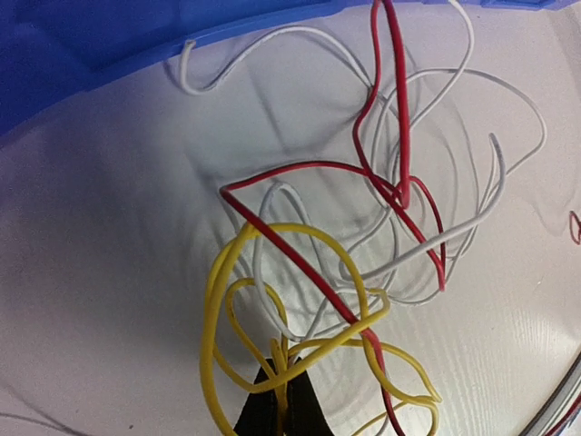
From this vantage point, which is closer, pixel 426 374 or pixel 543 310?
pixel 426 374

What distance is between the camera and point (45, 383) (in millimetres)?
76

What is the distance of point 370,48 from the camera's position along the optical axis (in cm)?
10.4

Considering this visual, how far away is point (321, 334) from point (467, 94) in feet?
0.404

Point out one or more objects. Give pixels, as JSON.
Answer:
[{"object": "red cable", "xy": [300, 262]}, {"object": "yellow cable", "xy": [211, 309]}]

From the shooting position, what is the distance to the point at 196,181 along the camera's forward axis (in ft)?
0.293

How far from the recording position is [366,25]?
103 millimetres

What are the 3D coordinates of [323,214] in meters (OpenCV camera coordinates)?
(0.014, 0.001, 0.100)

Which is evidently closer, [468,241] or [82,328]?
[82,328]

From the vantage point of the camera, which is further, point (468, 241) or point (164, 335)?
point (468, 241)

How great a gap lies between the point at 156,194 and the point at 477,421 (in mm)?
215

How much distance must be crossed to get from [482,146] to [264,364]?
5.14 inches

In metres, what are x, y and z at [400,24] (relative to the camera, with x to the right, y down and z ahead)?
(0.051, -0.080, 0.108)

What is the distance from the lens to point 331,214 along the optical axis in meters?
0.101

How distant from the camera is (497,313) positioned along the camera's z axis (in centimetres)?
13.0

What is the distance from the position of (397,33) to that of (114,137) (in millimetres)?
112

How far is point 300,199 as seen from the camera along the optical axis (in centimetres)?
9.7

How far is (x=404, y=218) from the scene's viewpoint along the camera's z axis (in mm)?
108
